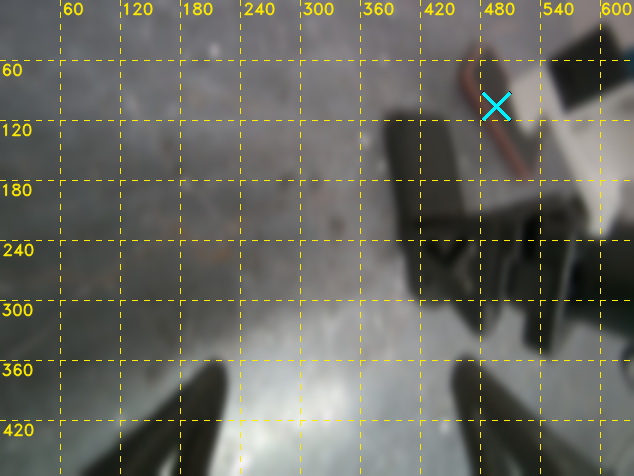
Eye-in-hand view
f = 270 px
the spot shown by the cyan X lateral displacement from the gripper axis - right 17.5 centimetres
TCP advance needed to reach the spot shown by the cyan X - 26.3 centimetres
